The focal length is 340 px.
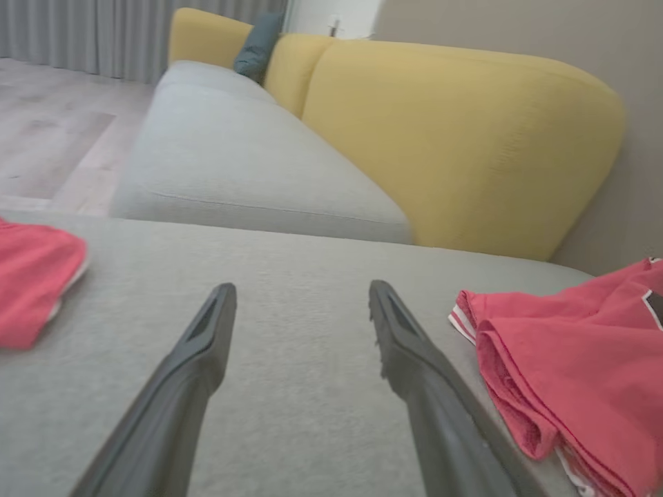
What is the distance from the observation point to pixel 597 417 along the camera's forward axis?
230 millimetres

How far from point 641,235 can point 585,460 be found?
666mm

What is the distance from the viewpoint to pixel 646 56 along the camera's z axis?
698 millimetres

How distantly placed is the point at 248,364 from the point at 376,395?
0.085 meters

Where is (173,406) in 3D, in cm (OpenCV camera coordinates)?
(-2.9, 2.9, 5.8)

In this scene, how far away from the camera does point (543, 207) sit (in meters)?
0.693

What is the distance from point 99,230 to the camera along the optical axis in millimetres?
300

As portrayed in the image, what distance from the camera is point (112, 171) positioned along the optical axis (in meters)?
1.256

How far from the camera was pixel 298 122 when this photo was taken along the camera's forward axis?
1.225m

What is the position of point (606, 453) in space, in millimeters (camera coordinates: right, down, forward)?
(171, 127, 210)

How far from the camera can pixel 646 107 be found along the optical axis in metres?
0.694

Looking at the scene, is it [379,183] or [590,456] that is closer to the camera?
[590,456]

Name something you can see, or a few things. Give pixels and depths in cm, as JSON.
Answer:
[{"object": "garment", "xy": [583, 359], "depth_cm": 25.3}, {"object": "yellow backrest", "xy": [460, 137], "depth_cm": 68.8}]

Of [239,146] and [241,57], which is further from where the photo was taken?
[241,57]

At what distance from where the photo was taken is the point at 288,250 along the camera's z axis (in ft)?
1.192

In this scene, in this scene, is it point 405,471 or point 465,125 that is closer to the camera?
point 405,471

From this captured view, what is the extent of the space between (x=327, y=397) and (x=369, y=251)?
239 mm

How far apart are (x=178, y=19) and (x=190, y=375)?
290.9 cm
